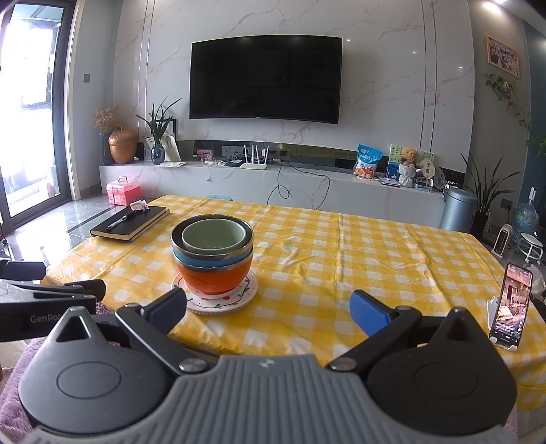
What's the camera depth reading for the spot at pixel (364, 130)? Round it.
1.8 meters
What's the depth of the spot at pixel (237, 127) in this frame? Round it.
2.0 meters
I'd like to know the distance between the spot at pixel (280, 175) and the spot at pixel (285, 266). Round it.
1.4 meters
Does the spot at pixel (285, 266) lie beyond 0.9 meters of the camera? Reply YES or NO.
NO
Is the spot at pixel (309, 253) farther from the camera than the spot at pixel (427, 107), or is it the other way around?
the spot at pixel (427, 107)
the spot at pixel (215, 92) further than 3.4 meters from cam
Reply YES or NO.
NO
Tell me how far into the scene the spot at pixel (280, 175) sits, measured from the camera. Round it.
1.8 meters
